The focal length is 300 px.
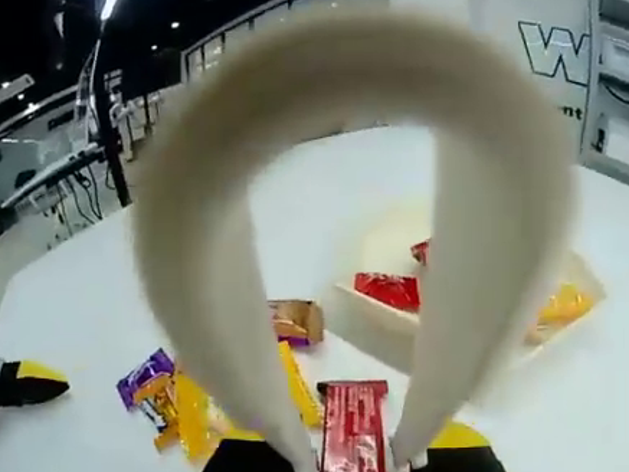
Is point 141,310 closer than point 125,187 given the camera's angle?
Yes

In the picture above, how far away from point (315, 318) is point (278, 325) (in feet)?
0.080

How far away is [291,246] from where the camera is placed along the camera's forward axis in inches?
11.42

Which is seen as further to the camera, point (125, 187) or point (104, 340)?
point (125, 187)

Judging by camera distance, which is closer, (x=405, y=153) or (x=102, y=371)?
(x=102, y=371)

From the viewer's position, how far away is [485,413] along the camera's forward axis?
12.2cm

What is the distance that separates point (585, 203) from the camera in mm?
371

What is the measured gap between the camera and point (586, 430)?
0.090m

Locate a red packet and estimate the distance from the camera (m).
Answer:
(389,288), 0.195 m

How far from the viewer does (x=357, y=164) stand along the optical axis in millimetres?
520

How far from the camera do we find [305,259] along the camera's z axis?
26.9 cm

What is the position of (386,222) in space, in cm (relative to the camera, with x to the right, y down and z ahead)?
(7.1, -1.4, 29.5)

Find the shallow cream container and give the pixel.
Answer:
[372,315]

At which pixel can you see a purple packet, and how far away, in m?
(144, 377), 0.155 m

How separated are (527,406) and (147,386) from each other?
0.226m

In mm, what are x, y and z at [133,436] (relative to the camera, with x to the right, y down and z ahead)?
(-111, 110, 125)

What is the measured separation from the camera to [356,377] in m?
0.157

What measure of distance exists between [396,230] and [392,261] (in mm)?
47

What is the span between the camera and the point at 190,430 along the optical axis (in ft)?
0.398

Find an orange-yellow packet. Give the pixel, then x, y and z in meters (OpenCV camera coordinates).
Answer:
(183, 413), at (-0.073, 0.090, 0.130)

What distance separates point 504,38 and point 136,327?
288.6 cm
